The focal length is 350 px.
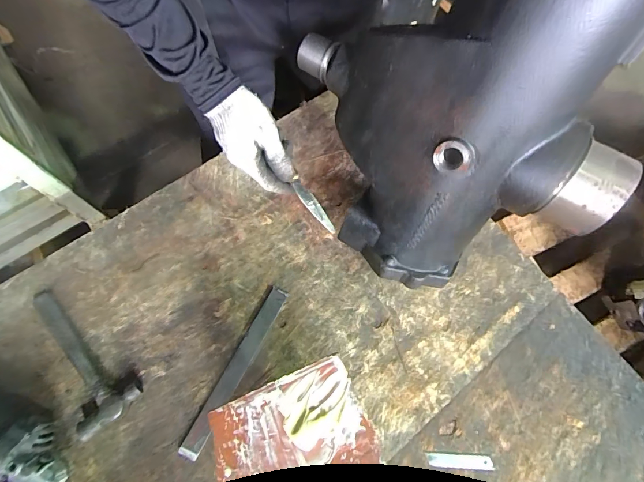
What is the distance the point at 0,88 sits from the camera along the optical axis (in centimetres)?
82.2

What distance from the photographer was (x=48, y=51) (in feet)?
4.124

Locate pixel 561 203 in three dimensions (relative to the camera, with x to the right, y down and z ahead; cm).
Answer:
(27.0, -4.2, 39.5)

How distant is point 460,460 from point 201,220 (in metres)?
0.563

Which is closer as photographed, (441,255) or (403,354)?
(441,255)

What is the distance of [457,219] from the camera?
43.8cm

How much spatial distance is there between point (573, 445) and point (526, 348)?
14.9cm

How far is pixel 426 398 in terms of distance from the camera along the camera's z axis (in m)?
0.548

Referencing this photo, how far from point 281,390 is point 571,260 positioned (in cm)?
105.8

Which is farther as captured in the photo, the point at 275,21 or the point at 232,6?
the point at 275,21

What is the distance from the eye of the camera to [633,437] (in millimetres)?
546

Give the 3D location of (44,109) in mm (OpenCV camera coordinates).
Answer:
(-921, -436, 1166)

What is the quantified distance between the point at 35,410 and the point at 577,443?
0.812 metres

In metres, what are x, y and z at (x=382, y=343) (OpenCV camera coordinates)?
(0.098, 0.167, 0.571)

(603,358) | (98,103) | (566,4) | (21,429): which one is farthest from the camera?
(98,103)

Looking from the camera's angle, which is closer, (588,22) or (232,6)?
(588,22)

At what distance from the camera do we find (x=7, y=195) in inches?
34.70

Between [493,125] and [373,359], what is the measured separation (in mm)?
382

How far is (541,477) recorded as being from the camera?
1.692 ft

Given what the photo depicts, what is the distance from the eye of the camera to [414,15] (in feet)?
3.464

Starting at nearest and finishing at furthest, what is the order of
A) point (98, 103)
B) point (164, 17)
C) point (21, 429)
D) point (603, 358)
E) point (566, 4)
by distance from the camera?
point (566, 4), point (164, 17), point (21, 429), point (603, 358), point (98, 103)

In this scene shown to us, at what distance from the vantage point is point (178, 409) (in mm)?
529

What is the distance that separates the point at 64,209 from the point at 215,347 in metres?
0.677
